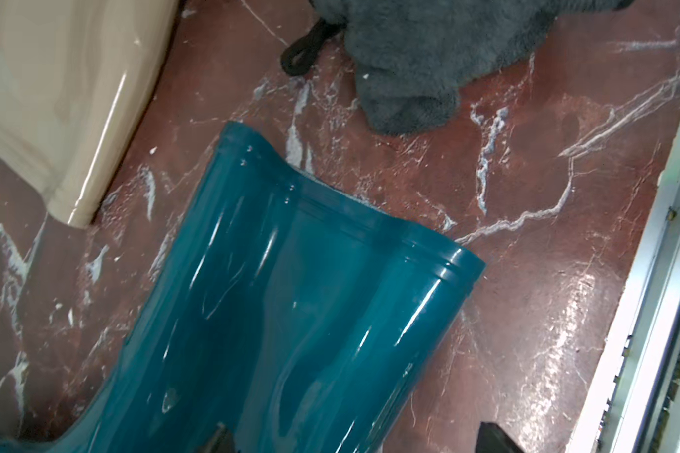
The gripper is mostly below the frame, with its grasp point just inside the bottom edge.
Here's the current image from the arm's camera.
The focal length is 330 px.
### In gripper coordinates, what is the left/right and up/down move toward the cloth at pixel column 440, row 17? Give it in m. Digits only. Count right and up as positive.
(0.036, 0.106)

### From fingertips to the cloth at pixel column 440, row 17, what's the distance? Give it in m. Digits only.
0.152

